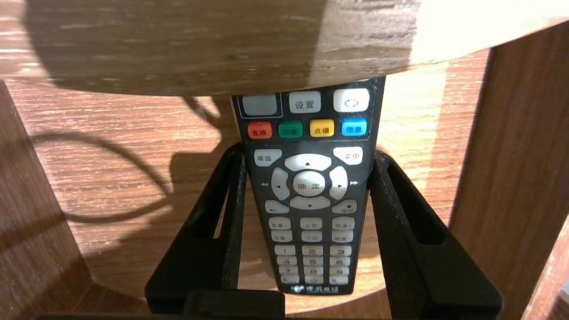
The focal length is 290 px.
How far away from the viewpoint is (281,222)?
147mm

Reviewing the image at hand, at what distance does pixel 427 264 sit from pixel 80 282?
20.2cm

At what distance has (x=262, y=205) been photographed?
143 mm

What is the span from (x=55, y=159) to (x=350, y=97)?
0.16 m

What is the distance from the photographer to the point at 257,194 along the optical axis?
0.460ft

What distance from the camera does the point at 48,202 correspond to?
16.1 centimetres

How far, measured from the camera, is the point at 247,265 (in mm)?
191

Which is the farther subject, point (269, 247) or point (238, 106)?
point (269, 247)

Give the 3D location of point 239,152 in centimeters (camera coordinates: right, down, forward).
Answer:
(-2.2, -0.5, 13.7)

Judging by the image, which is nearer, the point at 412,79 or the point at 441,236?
the point at 441,236

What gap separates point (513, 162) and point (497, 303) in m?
0.10

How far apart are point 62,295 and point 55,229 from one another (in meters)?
0.04

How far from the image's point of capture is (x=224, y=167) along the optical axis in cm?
12.8

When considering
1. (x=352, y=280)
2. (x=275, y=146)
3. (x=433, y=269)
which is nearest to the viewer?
(x=433, y=269)

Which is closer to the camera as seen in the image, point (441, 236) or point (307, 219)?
point (441, 236)

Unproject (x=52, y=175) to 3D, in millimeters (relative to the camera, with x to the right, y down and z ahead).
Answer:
(-131, 7, 161)

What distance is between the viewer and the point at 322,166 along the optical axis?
127mm

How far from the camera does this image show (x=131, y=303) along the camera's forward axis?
195 millimetres

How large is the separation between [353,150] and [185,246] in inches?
2.93

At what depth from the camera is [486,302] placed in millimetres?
73

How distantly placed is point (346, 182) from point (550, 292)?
108mm

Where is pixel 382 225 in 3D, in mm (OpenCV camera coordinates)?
(40, 25, 117)

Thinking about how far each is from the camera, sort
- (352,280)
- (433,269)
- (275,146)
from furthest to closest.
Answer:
(352,280)
(275,146)
(433,269)
